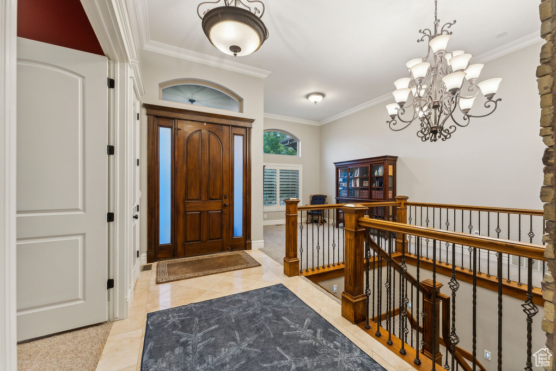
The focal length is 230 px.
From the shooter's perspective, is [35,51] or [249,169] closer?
[35,51]

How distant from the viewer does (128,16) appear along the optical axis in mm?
1923

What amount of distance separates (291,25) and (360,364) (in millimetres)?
3861

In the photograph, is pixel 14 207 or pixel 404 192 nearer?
pixel 14 207

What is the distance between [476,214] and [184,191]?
510 cm

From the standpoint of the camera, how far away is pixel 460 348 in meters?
3.47

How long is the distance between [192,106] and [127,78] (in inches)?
68.3

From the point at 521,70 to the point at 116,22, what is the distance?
5362 millimetres

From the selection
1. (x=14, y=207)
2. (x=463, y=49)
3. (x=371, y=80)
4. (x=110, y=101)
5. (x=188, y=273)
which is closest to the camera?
(x=14, y=207)

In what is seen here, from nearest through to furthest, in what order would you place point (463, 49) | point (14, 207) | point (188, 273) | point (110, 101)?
point (14, 207)
point (110, 101)
point (188, 273)
point (463, 49)

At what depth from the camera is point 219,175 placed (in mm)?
4087

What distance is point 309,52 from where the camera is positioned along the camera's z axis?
3.86 metres

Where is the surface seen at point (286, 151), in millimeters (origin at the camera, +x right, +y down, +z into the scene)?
(276, -1145, 7781)

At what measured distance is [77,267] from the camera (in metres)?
1.96

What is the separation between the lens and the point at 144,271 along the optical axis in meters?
3.28

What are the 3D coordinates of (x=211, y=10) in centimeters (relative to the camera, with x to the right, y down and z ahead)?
(-63, -165, 218)

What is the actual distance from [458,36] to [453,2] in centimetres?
91

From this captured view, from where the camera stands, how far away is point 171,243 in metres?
3.76

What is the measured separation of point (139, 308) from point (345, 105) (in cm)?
629

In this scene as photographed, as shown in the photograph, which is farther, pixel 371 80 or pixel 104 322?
pixel 371 80

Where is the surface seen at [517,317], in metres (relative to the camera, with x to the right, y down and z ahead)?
(3.12, 1.73, 3.01)

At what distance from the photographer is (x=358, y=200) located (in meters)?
6.03

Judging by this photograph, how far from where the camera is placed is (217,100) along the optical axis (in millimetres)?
4263
